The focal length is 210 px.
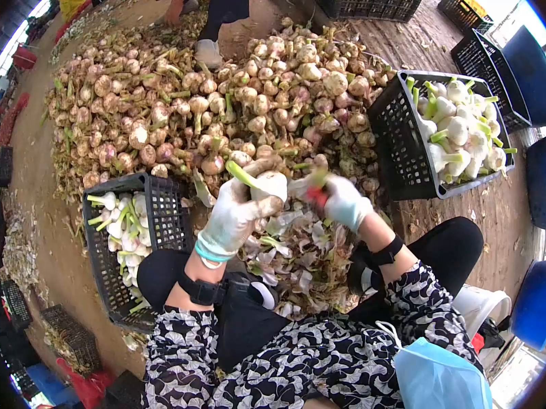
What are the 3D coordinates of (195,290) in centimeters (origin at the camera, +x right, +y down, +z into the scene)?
(-10.5, 11.9, 25.6)

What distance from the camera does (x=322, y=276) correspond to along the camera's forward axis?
588mm

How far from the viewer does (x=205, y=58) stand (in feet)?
1.80

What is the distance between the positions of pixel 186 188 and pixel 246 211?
1.544 ft

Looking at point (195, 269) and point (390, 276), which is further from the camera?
point (390, 276)

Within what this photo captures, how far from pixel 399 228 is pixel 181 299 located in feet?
2.01

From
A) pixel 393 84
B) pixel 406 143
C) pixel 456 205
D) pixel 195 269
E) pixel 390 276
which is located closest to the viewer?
pixel 195 269

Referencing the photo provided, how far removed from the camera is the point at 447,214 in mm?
522

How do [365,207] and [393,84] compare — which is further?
[393,84]

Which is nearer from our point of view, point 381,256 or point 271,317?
point 381,256

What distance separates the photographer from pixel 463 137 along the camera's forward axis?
0.28 m

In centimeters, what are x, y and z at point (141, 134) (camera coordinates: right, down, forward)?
(-37.0, -19.4, 48.1)

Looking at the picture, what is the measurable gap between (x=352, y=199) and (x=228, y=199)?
0.19m

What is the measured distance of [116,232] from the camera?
0.50 meters

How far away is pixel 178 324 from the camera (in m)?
0.24

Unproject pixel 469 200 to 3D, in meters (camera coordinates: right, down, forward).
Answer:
(0.705, -0.006, 0.501)

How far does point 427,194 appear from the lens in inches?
14.50

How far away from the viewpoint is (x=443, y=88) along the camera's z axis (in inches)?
12.97

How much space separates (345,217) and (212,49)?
715mm

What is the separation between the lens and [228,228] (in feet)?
0.81

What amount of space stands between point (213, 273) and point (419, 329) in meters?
0.30

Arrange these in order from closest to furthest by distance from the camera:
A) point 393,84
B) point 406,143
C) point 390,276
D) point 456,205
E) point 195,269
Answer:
point 195,269 < point 390,276 < point 393,84 < point 406,143 < point 456,205

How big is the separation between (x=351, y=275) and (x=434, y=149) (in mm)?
439
